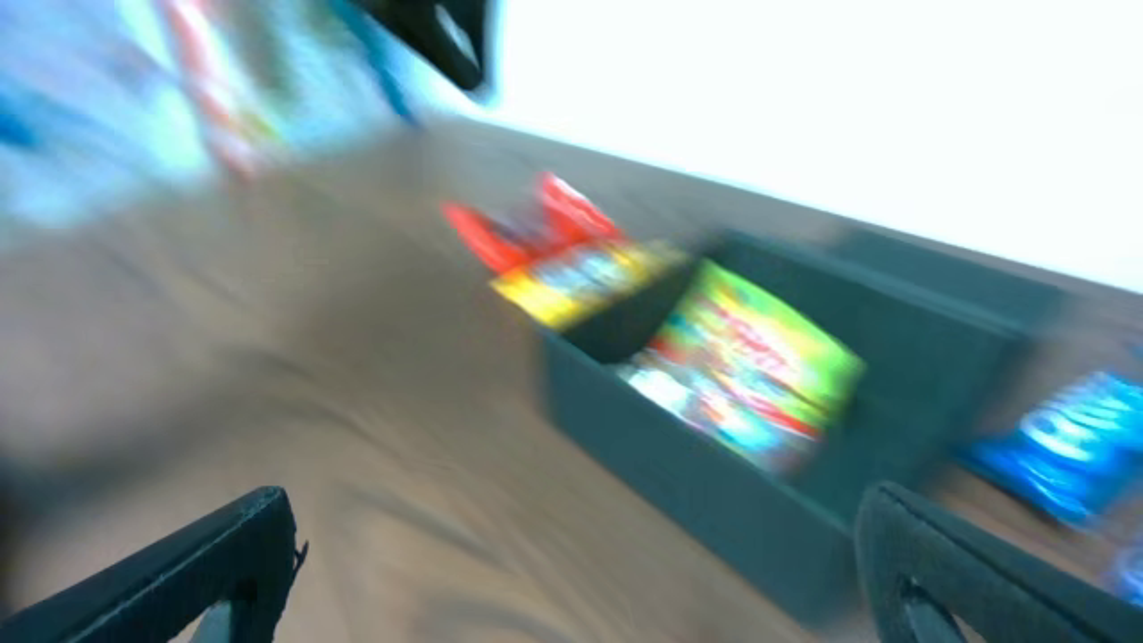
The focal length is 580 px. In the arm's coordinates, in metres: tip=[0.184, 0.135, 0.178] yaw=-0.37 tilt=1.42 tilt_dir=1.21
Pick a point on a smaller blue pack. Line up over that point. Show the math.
Smaller blue pack: at (1065, 461)
Where the gripper would land: below the picture
Error right in the picture ~ 0.249 m
Error up in the picture ~ 0.150 m
Picture right, in the arm's axes = (cos(yaw), sin(yaw)) = (cos(-0.37), sin(-0.37)) = (0.932, -0.362)
Picture up, in the arm's axes = (-sin(yaw), cos(yaw)) = (0.362, 0.932)
Move = error right * picture right + error up * picture up = 0.249 * (0.932, -0.362) + 0.150 * (0.362, 0.932) = (0.286, 0.050) m
Goal = tip + move = (0.184, 0.135) + (0.286, 0.050) = (0.470, 0.185) m
Distance to move = sqrt(0.286**2 + 0.050**2) = 0.290 m
Lined up before moving (within 0.02 m)? 0.290 >= 0.02, so no
